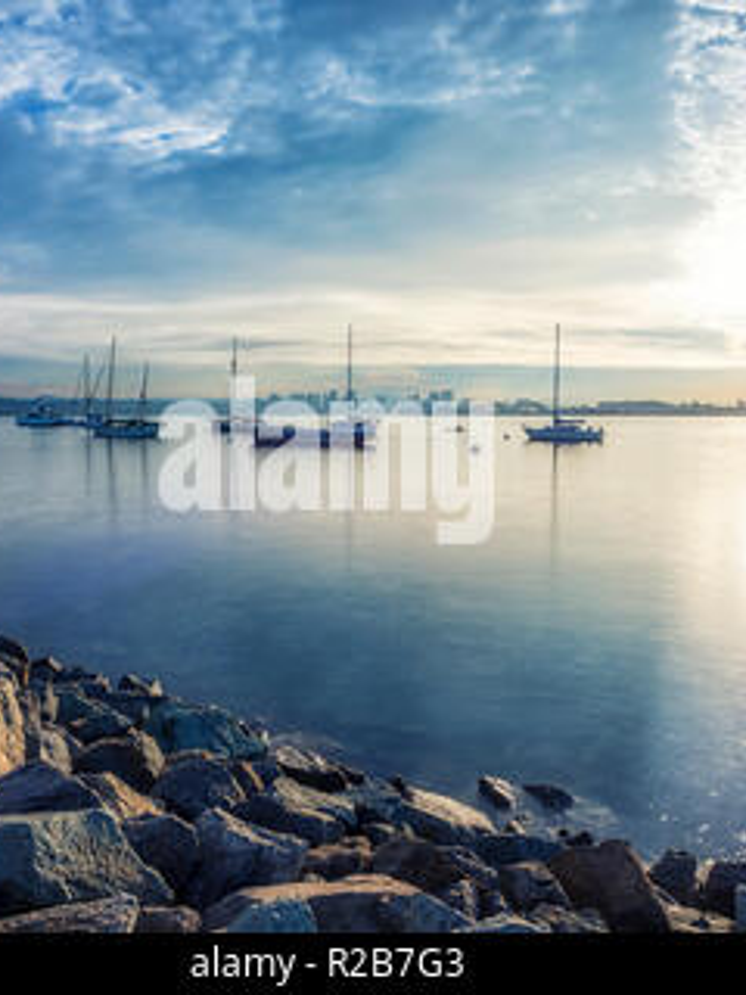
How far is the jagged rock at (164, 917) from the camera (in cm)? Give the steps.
Endpoints: (137, 920), (201, 920)
Physical span ≈ 28.8 cm
Apparent span = 201 − 137 = 64 px
Focal length ≈ 810 px
Depth = focal length × physical span / apparent span = 810 × 28.8 / 64 = 364.5 cm
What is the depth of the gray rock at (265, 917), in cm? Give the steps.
Endpoints: (224, 926), (317, 926)
Physical span ≈ 39.4 cm
Apparent span = 317 − 224 = 93 px
Depth = focal length × physical span / apparent span = 810 × 39.4 / 93 = 343.2 cm
